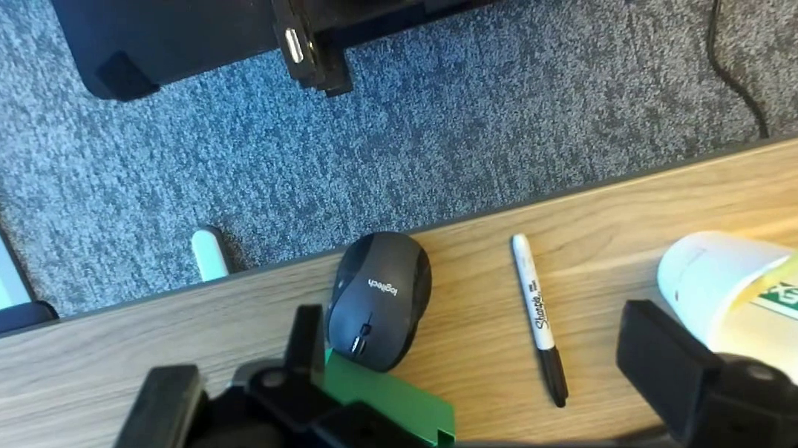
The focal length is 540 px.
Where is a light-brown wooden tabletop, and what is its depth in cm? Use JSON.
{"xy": [50, 400], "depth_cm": 46.9}
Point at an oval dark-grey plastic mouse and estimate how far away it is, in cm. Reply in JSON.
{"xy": [378, 297], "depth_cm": 36.8}
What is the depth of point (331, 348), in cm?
41.4
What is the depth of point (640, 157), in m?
1.066
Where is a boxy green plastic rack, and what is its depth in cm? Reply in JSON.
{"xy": [386, 389], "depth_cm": 39.9}
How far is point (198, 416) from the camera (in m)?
0.105
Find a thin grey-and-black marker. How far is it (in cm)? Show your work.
Pixel: (539, 319)
Edges: (516, 235), (562, 407)
Size in the image = √((562 - 516)² + (407 - 235)²) = 178 px
Real size ≈ 13.5 cm
Distance = focal length × real size / size in the image = 540 × 13.5 / 178 = 41.0 cm
